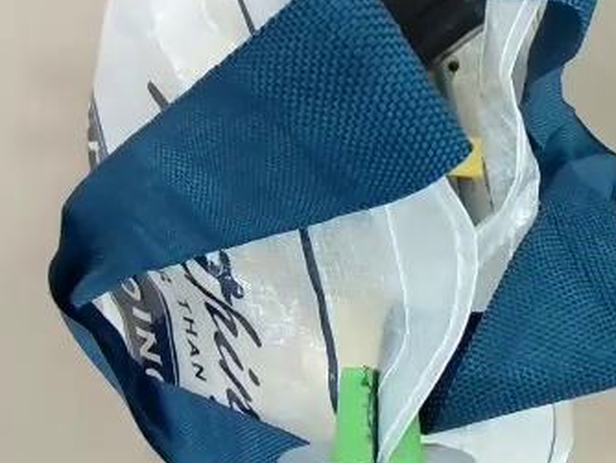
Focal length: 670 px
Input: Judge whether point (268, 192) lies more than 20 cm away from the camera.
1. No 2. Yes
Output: 1
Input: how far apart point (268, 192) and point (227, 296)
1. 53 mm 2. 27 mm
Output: 1
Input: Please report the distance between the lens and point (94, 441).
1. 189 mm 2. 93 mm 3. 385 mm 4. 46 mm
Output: 3
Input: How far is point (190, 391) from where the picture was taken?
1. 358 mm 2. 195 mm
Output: 2
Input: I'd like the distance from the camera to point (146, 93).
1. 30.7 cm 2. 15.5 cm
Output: 2
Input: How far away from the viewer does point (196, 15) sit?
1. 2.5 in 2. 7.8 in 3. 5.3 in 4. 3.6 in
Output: 3
